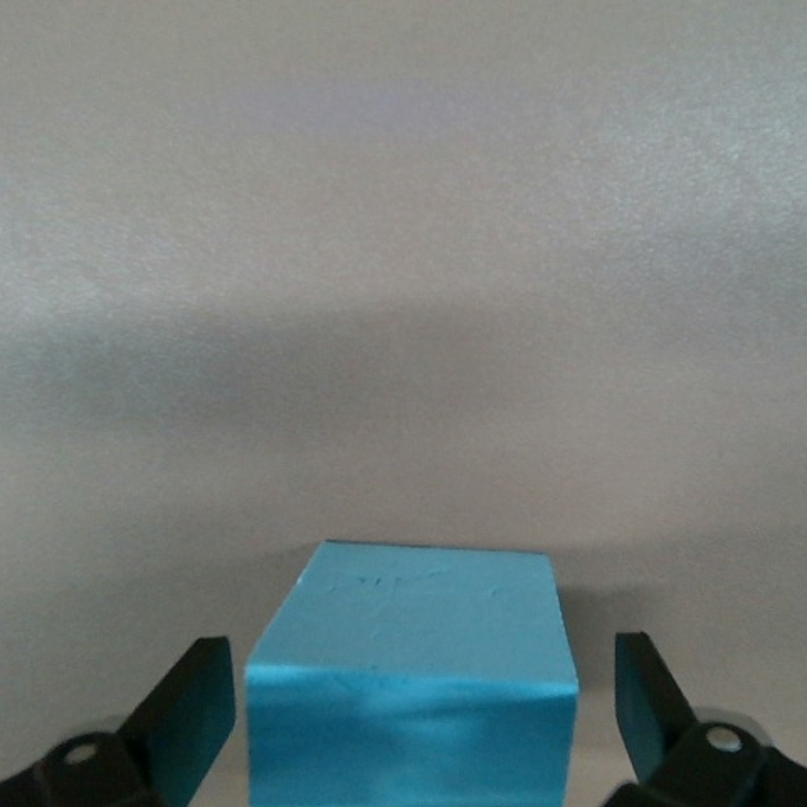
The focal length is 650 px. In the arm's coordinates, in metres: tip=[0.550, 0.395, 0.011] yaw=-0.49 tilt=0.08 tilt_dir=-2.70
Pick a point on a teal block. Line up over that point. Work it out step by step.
Teal block: pixel (414, 690)
Where the gripper would land: (425, 643)
Offset right in the picture ≈ 0.003 m
Offset up in the picture ≈ 0.015 m (as if seen from straight overhead; perspective puts the point's pixel below the landing spot)
Picture right, in the arm's axes = (cos(yaw), sin(yaw)) = (cos(-0.49), sin(-0.49)) = (0.882, -0.471)
Picture up, in the arm's axes = (-sin(yaw), cos(yaw)) = (0.471, 0.882)
Move = offset right · picture right + offset up · picture up = 0.003 · (0.882, -0.471) + 0.015 · (0.471, 0.882) = (0.010, 0.012) m
New position = tip + move = (0.550, 0.395) + (0.010, 0.012) = (0.560, 0.407) m
Length of the move = √(0.010² + 0.012²) = 0.016 m
Lined up already (within 0.02 m)? 0.016 < 0.02, so yes
